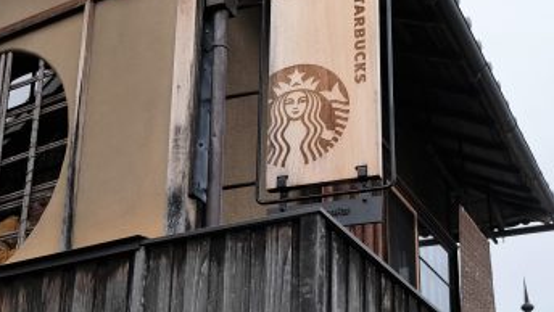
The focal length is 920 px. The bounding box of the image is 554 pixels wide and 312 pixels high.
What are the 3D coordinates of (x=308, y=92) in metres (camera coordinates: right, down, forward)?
(0.26, -0.52, 7.62)

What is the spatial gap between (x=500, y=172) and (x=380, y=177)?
756 cm

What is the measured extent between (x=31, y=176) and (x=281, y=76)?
2663mm

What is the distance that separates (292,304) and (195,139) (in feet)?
6.42

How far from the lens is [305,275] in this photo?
20.5 feet

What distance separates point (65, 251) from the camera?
24.8 feet

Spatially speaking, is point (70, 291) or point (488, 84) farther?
point (488, 84)

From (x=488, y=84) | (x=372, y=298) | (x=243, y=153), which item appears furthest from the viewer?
(x=488, y=84)

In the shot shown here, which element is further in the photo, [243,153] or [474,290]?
[474,290]

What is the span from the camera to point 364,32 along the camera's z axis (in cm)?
765

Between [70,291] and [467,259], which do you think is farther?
[467,259]

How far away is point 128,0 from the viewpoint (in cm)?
865

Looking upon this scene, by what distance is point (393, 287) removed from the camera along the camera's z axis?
7653 millimetres

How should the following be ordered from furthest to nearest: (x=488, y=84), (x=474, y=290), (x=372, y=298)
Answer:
1. (x=474, y=290)
2. (x=488, y=84)
3. (x=372, y=298)

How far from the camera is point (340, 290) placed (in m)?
6.50

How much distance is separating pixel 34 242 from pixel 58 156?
1326mm

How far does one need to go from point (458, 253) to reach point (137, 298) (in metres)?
7.57

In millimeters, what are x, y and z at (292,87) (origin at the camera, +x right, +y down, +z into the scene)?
(130, -568, 7704)

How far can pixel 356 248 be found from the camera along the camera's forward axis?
6868 millimetres

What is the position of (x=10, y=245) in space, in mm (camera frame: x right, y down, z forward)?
(-2577, 869, 8979)

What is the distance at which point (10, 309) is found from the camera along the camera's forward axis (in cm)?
773

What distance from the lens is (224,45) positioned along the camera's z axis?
7.87 metres

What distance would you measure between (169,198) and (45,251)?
4.93 feet
